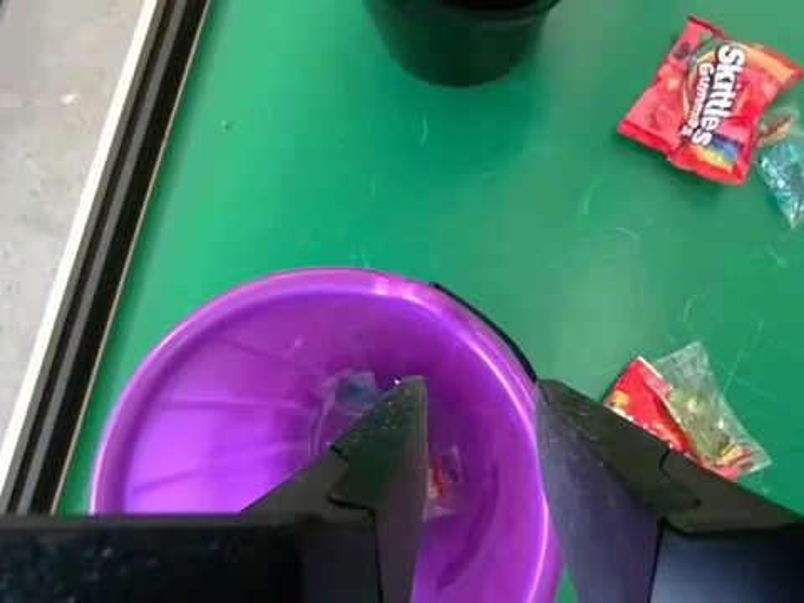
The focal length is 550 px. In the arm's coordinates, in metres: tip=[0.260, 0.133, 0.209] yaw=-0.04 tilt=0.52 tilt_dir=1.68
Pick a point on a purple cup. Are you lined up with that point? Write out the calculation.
Purple cup: at (225, 419)
Going straight down, the gripper lands at: (482, 399)
Error right in the picture ≈ -0.119 m
Error up in the picture ≈ -0.010 m
Picture right, in the arm's axes = (cos(yaw), sin(yaw)) = (cos(-0.04), sin(-0.04)) = (0.999, -0.040)
Picture up, in the arm's axes = (-sin(yaw), cos(yaw)) = (0.040, 0.999)
Move = error right × picture right + error up × picture up = -0.119 × (0.999, -0.040) + (-0.010) × (0.040, 0.999) = (-0.119, -0.005) m
Target = tip + move = (0.260, 0.133) + (-0.119, -0.005) = (0.141, 0.128) m
Distance to move = √((-0.119)² + (-0.005)²) = 0.119 m
Lined up (within 0.02 m)? 0.119 ≥ 0.02, so no
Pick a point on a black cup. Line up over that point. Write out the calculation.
Black cup: at (456, 41)
Going straight down, the gripper lands at: (482, 399)
Error right in the picture ≈ -0.010 m
Error up in the picture ≈ 0.183 m
Picture right, in the arm's axes = (cos(yaw), sin(yaw)) = (cos(-0.04), sin(-0.04)) = (0.999, -0.040)
Picture up, in the arm's axes = (-sin(yaw), cos(yaw)) = (0.040, 0.999)
Move = error right × picture right + error up × picture up = -0.010 × (0.999, -0.040) + 0.183 × (0.040, 0.999) = (-0.003, 0.183) m
Target = tip + move = (0.260, 0.133) + (-0.003, 0.183) = (0.257, 0.316) m
Distance to move = √((-0.003)² + 0.183²) = 0.183 m
Lined up to begin with (within 0.02 m)? 0.183 ≥ 0.02, so no
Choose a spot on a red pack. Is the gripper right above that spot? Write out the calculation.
Red pack: at (721, 77)
Going straight down, the gripper lands at: (482, 399)
Error right in the picture ≈ 0.144 m
Error up in the picture ≈ 0.186 m
Picture right, in the arm's axes = (cos(yaw), sin(yaw)) = (cos(-0.04), sin(-0.04)) = (0.999, -0.040)
Picture up, in the arm's axes = (-sin(yaw), cos(yaw)) = (0.040, 0.999)
Move = error right × picture right + error up × picture up = 0.144 × (0.999, -0.040) + 0.186 × (0.040, 0.999) = (0.151, 0.180) m
Target = tip + move = (0.260, 0.133) + (0.151, 0.180) = (0.411, 0.313) m
Distance to move = √(0.151² + 0.180²) = 0.235 m
Lined up (within 0.02 m)? 0.235 ≥ 0.02, so no
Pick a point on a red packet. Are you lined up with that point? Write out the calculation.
Red packet: at (635, 399)
Going straight down, the gripper lands at: (482, 399)
Error right in the picture ≈ 0.087 m
Error up in the picture ≈ -0.002 m
Picture right, in the arm's axes = (cos(yaw), sin(yaw)) = (cos(-0.04), sin(-0.04)) = (0.999, -0.040)
Picture up, in the arm's axes = (-sin(yaw), cos(yaw)) = (0.040, 0.999)
Move = error right × picture right + error up × picture up = 0.087 × (0.999, -0.040) + (-0.002) × (0.040, 0.999) = (0.087, -0.005) m
Target = tip + move = (0.260, 0.133) + (0.087, -0.005) = (0.347, 0.128) m
Distance to move = √(0.087² + (-0.005)²) = 0.087 m
Lined up (within 0.02 m)? 0.087 ≥ 0.02, so no
